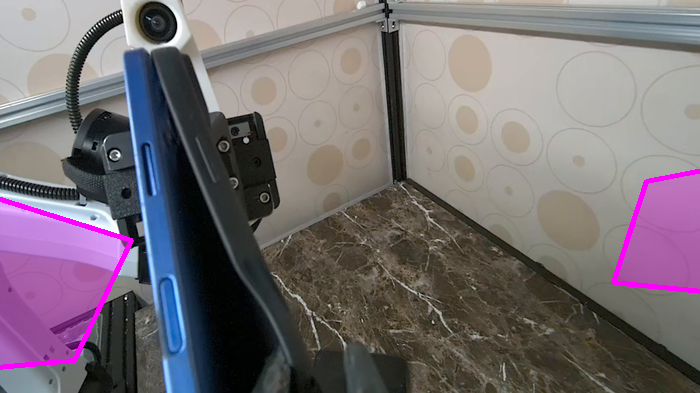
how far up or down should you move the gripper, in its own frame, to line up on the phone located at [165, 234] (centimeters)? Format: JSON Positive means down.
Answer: {"down_cm": -2.8}
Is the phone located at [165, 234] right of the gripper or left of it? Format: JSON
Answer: {"answer": "left"}
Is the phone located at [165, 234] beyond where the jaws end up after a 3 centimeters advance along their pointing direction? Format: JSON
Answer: {"answer": false}
